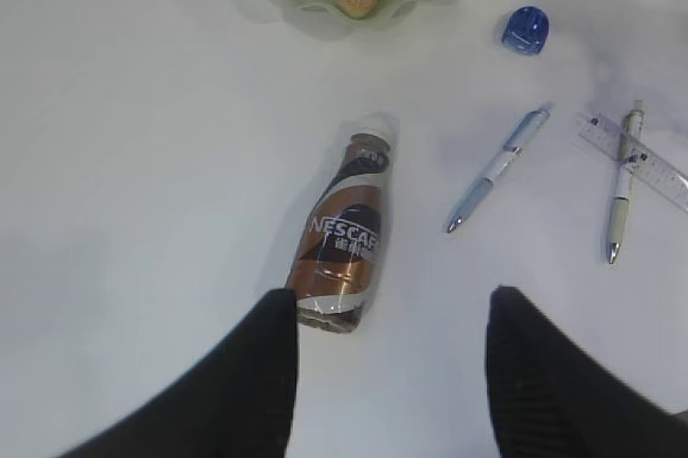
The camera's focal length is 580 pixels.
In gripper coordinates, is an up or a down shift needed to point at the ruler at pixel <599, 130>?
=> You'd move down.
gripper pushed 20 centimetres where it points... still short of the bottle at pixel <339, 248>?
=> yes
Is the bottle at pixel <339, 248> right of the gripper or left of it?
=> Easy: left.
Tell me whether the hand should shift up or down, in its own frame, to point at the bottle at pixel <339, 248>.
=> Go down.
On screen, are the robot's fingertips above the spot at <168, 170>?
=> No.
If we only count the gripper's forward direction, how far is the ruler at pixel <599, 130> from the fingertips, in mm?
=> 384 millimetres in the pointing direction.
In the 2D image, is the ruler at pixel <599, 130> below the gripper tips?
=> No.
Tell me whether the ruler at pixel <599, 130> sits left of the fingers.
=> no
